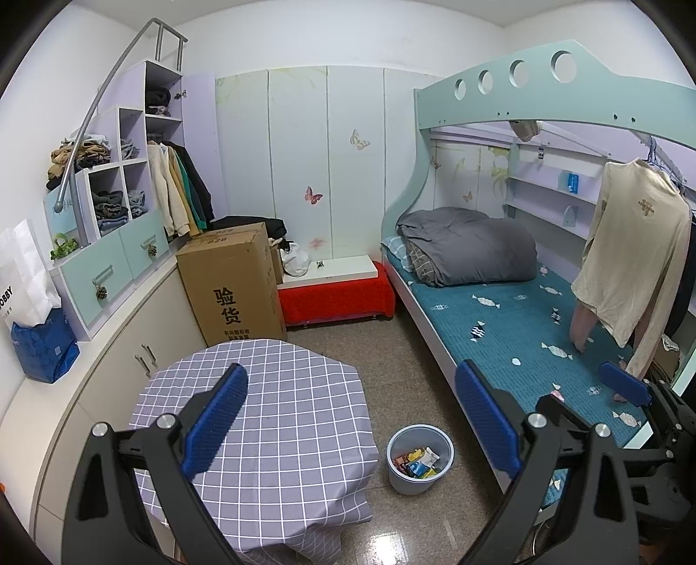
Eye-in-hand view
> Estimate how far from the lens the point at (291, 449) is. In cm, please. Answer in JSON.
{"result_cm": 43.3}
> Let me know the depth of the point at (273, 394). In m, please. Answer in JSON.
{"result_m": 0.556}
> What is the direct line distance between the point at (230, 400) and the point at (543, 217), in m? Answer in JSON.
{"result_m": 2.152}
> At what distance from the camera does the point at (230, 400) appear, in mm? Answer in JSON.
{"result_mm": 99}
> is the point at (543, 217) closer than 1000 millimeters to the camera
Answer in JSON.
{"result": false}
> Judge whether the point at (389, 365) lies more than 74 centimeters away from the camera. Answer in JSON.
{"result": true}
